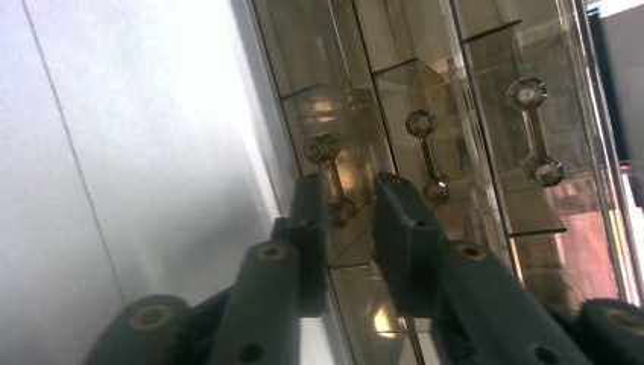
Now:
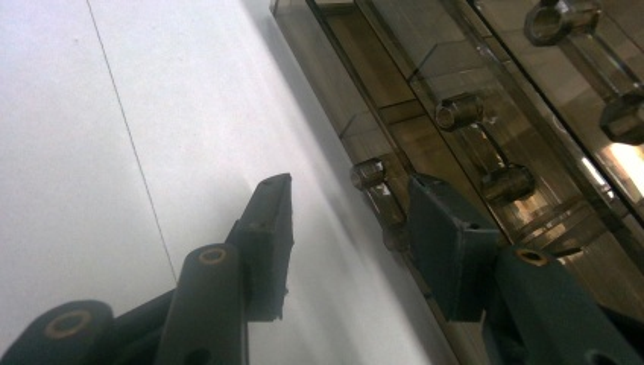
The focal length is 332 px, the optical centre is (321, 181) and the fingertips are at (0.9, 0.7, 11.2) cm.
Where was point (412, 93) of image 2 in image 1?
[372, 85]
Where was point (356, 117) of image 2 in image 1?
[316, 87]
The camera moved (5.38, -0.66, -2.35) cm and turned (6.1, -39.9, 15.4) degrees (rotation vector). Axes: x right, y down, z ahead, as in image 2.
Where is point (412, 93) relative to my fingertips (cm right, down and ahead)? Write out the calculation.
Same point in image 1: (372, 85)
Lens distortion: small
With the camera's turn undone = (372, 85) rotated by (-6.1, 39.9, -15.4) degrees = (642, 37)
Disparity in x = 642 − 412 = 230 px
Pixels from centre = 642 − 321 = 321 px
Depth = (focal length × move right − pixels from centre × move ahead) / disparity = (332 × 5.38 − 321 × (-2.35)) / 230 = (1786.16 − (-754.35)) / 230 = 2540.51 / 230 = 11.0 cm
Right of the camera = (x − centre x) × depth / focal length = (412 − 321) × 11.0 / 332 = 3.0 cm
Down from the camera = (y − centre y) × depth / focal length = (93 − 181) × 11.0 / 332 = -2.9 cm
Offset = (right, down, depth) − fingertips = (3.0, -2.9, 11.0) − (0.9, 0.7, 11.2) = (2.1, -3.6, -0.2) cm
Between the fingers? no
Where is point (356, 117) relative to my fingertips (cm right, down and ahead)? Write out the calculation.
Same point in image 1: (316, 87)
Lens distortion: small
With the camera's turn undone = (316, 87) rotated by (-6.1, 39.9, -15.4) degrees = (553, 76)
Disparity in x = 553 − 356 = 197 px
Pixels from centre = 553 − 321 = 232 px
Depth = (focal length × move right − pixels from centre × move ahead) / disparity = (332 × 5.38 − 232 × (-2.35)) / 197 = (1786.16 − (-545.2)) / 197 = 2331.36 / 197 = 11.8 cm
Right of the camera = (x − centre x) × depth / focal length = (356 − 321) × 11.8 / 332 = 1.2 cm
Down from the camera = (y − centre y) × depth / focal length = (117 − 181) × 11.8 / 332 = -2.3 cm
Offset = (right, down, depth) − fingertips = (1.2, -2.3, 11.8) − (0.9, 0.7, 11.2) = (0.3, -3.0, 0.6) cm
Between the fingers? no
